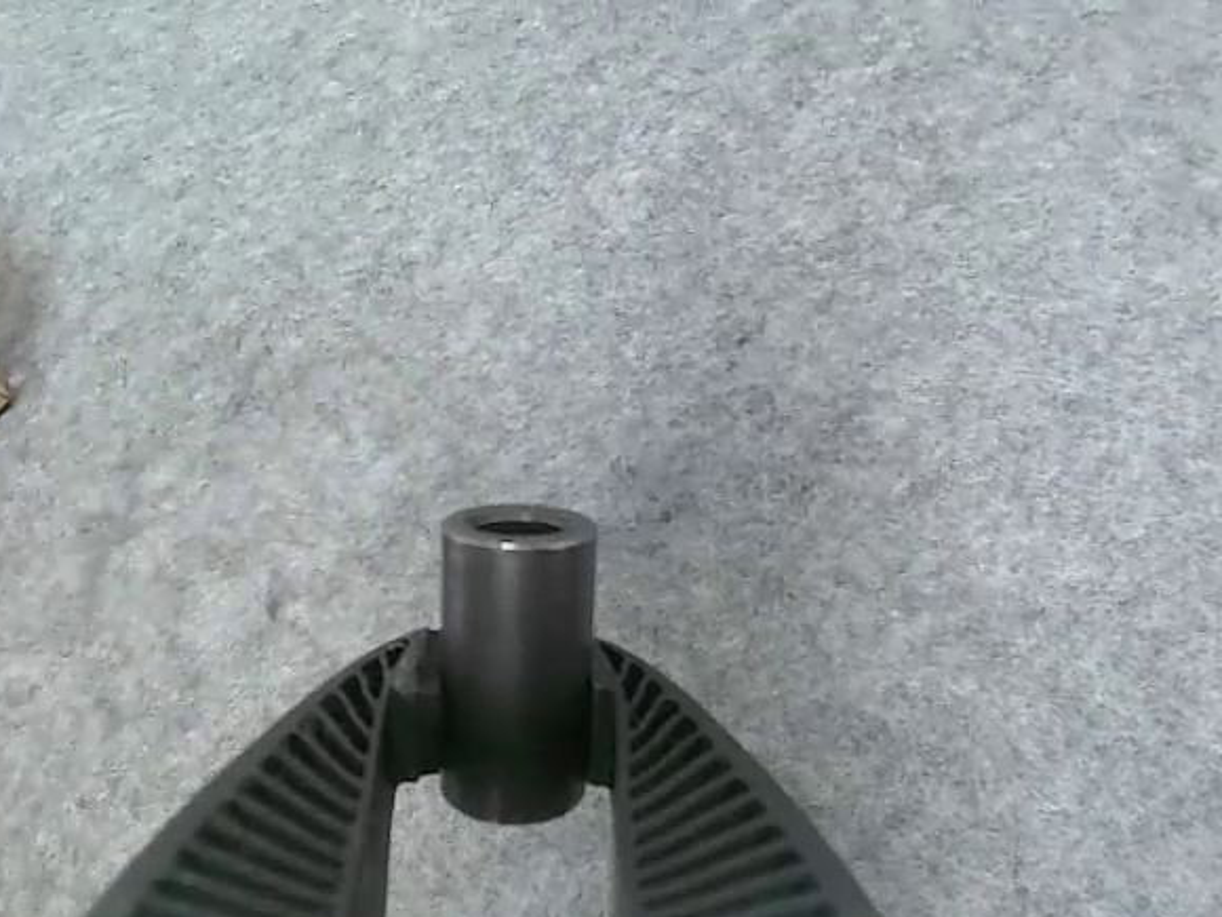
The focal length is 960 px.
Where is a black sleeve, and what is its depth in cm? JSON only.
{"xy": [517, 601], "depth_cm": 12.0}
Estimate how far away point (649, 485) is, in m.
0.247
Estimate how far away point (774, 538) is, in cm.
23.4
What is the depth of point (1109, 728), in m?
0.201
